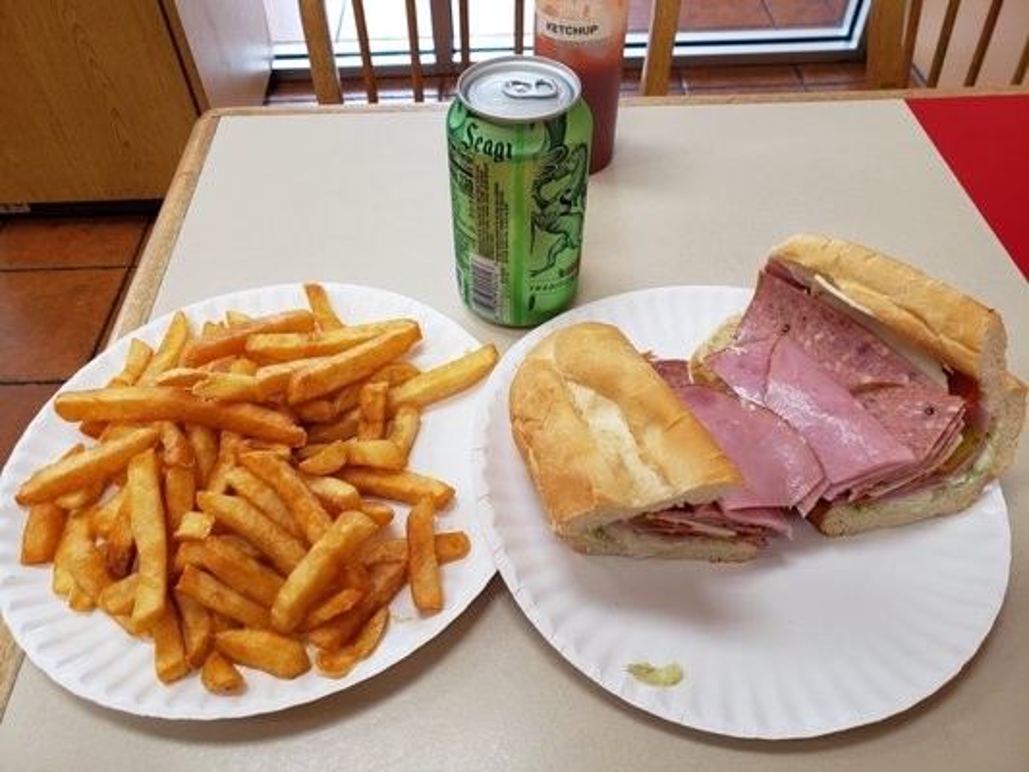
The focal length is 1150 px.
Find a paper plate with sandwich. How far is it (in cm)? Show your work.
Location: (759, 491)
Edge pixels: (485, 518), (1010, 460)
Span in the image = sqrt((1010 - 485)^2 + (518 - 460)^2) = 528 px
True span: about 22.6 cm
Depth = focal length * true span / span in the image = 1150 * 22.6 / 528 = 49.2 cm
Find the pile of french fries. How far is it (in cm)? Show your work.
Location: (250, 493)
Edge pixels: (26, 562), (497, 358)
Span in the image = sqrt((497 - 26)^2 + (562 - 358)^2) = 513 px
True span: about 21.9 cm
Depth = focal length * true span / span in the image = 1150 * 21.9 / 513 = 49.1 cm
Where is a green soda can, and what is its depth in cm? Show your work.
Location: (518, 188)
Edge pixels: (518, 325), (520, 56)
Span in the image = sqrt((520 - 518)^2 + (325 - 56)^2) = 269 px
True span: about 12.1 cm
Depth = focal length * true span / span in the image = 1150 * 12.1 / 269 = 51.7 cm
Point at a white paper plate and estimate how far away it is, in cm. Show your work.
Location: (759, 608)
Edge pixels: (477, 477), (960, 666)
Span in the image = sqrt((960 - 477)^2 + (666 - 477)^2) = 519 px
True span: about 21.5 cm
Depth = focal length * true span / span in the image = 1150 * 21.5 / 519 = 47.6 cm
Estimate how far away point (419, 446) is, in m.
0.540
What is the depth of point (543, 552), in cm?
49.2
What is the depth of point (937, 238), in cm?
64.5
